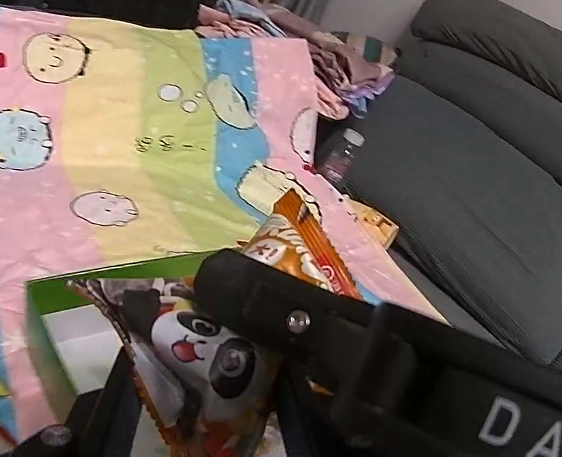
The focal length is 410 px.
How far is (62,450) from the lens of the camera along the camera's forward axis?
6.0 cm

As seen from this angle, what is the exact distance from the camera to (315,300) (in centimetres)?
8.7

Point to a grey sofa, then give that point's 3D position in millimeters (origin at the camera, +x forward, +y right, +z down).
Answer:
[479, 168], at (788, 424, -129)

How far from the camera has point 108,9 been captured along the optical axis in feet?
3.82

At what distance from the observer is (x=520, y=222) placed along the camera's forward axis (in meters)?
0.72

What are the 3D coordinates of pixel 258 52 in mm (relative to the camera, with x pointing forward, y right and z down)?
(750, -35, -344)

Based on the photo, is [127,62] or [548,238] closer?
[127,62]

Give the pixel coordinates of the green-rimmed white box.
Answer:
[43,335]

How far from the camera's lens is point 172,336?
0.317 ft

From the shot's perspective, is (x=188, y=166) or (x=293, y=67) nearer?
(x=188, y=166)

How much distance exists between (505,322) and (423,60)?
68.1 cm

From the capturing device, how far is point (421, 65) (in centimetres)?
97.4

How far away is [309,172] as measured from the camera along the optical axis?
2.660 ft

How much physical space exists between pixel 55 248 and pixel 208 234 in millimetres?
200

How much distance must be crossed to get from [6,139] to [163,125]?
0.786ft

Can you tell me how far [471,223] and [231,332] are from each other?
74.2 cm

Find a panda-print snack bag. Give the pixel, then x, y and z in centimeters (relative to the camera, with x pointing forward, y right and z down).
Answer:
(206, 368), at (9.5, -1.8, 3.4)

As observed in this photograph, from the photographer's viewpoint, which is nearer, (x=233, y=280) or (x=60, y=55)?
(x=233, y=280)

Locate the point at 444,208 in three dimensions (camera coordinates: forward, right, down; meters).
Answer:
(0.751, 0.320, -0.041)

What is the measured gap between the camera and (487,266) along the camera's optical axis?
702mm
